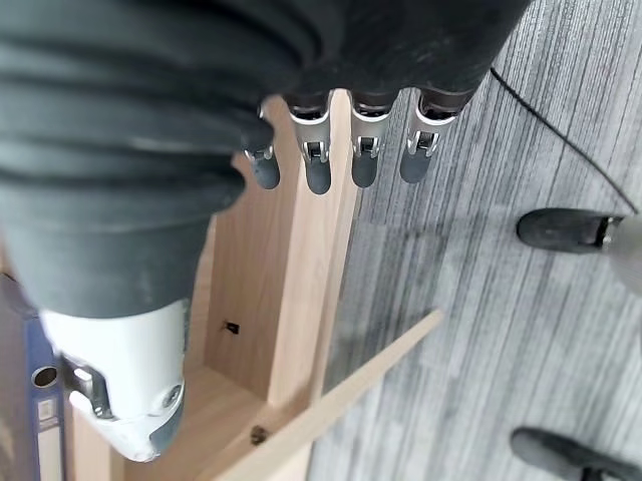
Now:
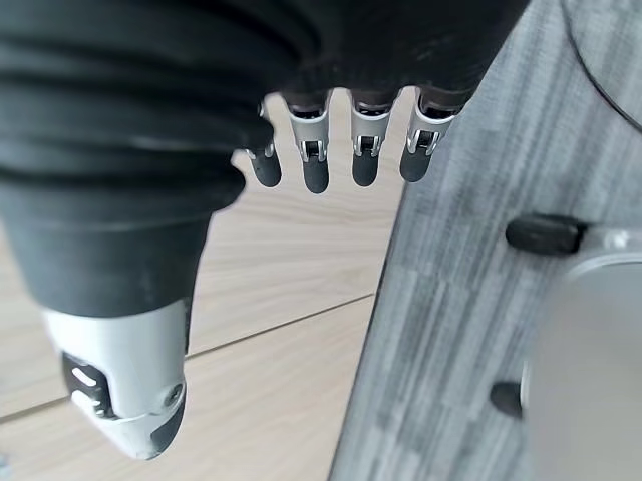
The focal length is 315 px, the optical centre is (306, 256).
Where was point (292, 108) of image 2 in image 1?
on the gripper
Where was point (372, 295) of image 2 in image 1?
[340, 253]
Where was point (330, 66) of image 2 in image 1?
on the gripper
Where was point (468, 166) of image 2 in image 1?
hidden
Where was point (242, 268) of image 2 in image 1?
hidden
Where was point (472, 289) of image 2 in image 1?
[441, 234]
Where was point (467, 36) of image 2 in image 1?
on the gripper
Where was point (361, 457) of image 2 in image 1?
[341, 440]
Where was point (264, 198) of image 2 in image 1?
hidden
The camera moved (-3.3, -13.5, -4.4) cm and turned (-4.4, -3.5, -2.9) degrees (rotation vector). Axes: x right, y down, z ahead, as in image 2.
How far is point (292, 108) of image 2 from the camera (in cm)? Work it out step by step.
Same point in image 1: it moves with the camera, so can't triangulate
Depth by eye: about 11.8 cm
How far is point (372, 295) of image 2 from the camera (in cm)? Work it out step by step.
Same point in image 1: (340, 253)
Lens distortion: small
With the camera's turn undone = (340, 253) rotated by (4.4, 3.5, 2.9) degrees = (361, 231)
Disparity in y = 231 - 295 = -64 px
Pixels from centre = 231 - 256 = -25 px
Depth = (focal length * move down - pixels from centre * move ahead) / disparity = (315 * (-13.5) - (-25) * (-4.4)) / (-64) = (-4252.5 - 110) / (-64) = -4362.5 / (-64) = 68.2 cm
